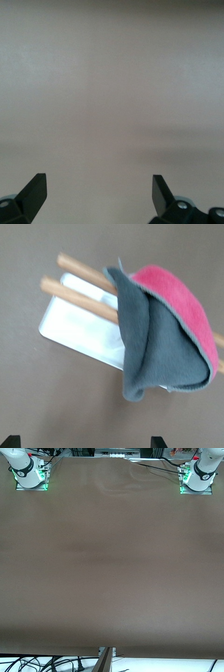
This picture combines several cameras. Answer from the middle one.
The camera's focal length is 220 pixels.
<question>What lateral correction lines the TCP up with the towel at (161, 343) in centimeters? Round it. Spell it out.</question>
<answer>Seven centimetres to the right</answer>
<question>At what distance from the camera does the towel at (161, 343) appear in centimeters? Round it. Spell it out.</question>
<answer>Twenty-one centimetres</answer>
